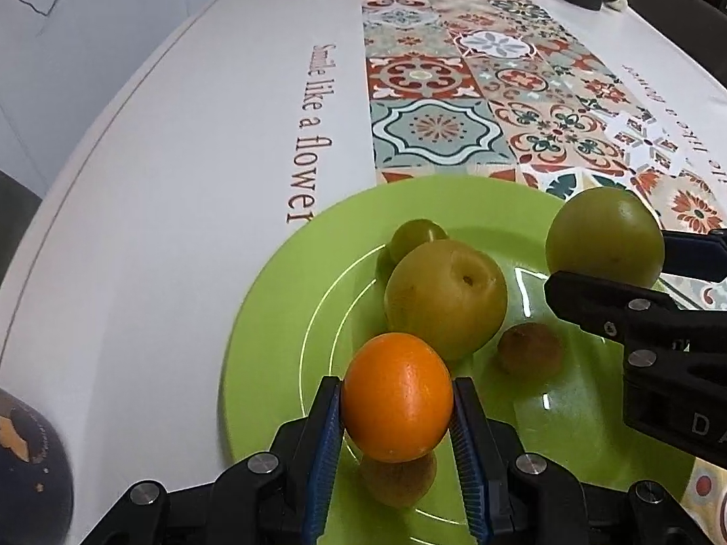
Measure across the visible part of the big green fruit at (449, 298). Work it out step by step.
Real size ≈ 4.6 cm
Edge pixels: (395, 269), (500, 326)
Apparent size = √((500 - 395)² + (326 - 269)²) = 119 px
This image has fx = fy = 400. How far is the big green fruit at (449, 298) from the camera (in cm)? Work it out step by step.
Depth = focal length × real size / apparent size = 400 × 4.6 / 119 = 15.5 cm
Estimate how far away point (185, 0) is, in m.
1.231
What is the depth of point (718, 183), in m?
0.276
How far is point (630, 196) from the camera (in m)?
0.130
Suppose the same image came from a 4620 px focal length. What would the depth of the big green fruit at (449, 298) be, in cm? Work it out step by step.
Depth = focal length × real size / apparent size = 4620 × 4.6 / 119 = 178.6 cm
